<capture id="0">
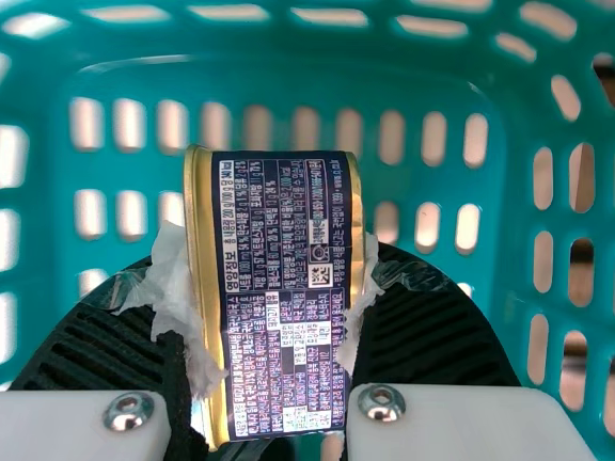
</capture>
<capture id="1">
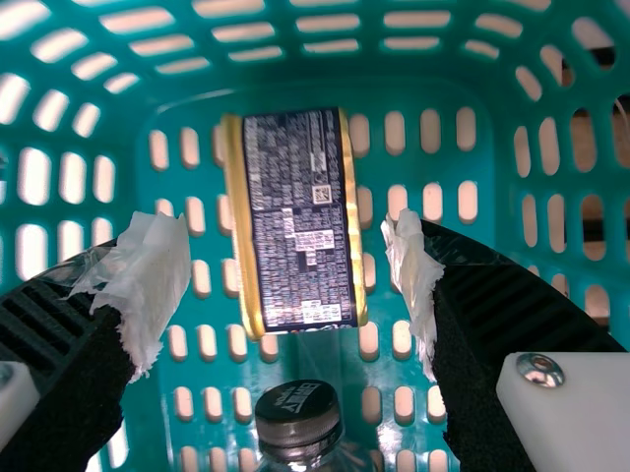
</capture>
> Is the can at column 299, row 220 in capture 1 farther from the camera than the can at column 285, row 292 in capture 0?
Yes.
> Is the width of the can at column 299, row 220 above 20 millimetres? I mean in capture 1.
Yes.
